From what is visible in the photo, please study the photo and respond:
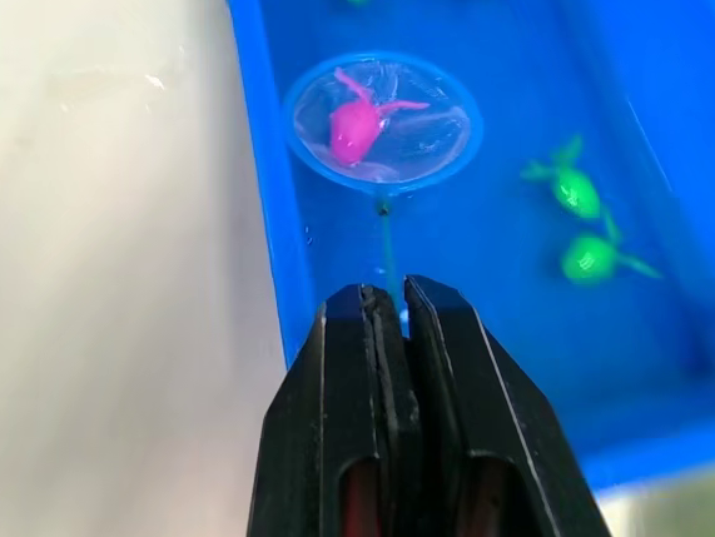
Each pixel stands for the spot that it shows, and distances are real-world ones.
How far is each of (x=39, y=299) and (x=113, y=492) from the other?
82 mm

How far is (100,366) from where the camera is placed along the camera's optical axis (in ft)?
0.623

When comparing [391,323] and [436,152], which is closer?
[391,323]

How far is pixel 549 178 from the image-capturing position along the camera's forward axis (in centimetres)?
20.2

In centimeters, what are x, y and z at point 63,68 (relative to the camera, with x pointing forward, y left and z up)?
(23.5, 14.4, 9.8)

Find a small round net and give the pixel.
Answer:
[382, 119]

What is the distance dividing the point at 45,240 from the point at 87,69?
9.1 cm

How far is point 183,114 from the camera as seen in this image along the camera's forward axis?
8.96 inches

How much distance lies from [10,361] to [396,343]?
0.184 m

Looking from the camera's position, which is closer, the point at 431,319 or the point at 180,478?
the point at 431,319

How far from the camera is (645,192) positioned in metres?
0.206

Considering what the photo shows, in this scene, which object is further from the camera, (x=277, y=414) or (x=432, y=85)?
(x=432, y=85)

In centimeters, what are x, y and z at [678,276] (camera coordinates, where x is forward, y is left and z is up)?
(19.7, -13.1, -0.3)

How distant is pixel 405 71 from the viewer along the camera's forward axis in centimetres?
19.5

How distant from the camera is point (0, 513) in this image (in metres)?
0.173

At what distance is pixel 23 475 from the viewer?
0.581 feet

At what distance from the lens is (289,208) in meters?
0.138

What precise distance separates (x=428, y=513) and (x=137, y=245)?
0.595 ft
